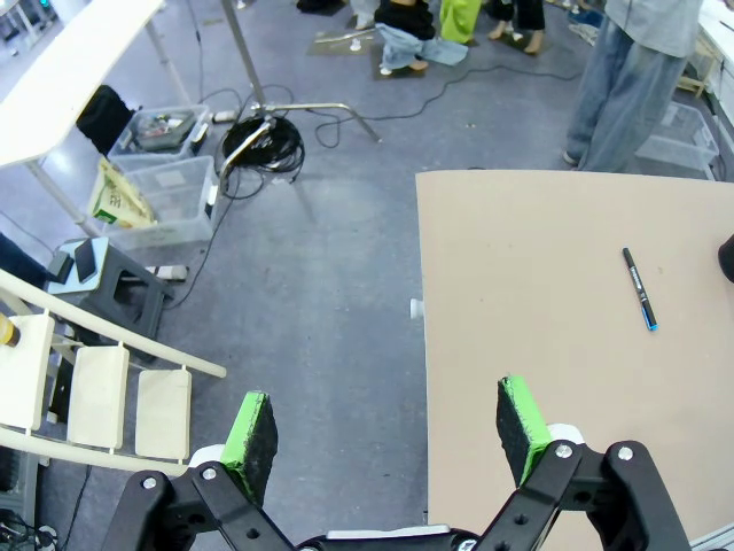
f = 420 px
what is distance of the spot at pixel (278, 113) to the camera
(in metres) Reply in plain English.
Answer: It's about 2.0 m away.
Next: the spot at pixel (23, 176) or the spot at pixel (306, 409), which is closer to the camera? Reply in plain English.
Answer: The spot at pixel (306, 409) is the nearer one.
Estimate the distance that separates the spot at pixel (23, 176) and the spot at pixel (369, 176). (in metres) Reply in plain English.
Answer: About 2.5 m.
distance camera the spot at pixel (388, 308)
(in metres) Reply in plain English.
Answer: About 1.5 m from the camera.
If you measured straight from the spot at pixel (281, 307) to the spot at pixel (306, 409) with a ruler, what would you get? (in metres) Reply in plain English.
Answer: Roughly 0.4 m in a straight line.
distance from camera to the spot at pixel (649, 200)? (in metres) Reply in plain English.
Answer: 0.6 m.
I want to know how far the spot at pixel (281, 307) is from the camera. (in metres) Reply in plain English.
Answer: About 1.5 m.
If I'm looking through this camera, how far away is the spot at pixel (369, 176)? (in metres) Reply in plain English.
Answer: 1.8 m or so.
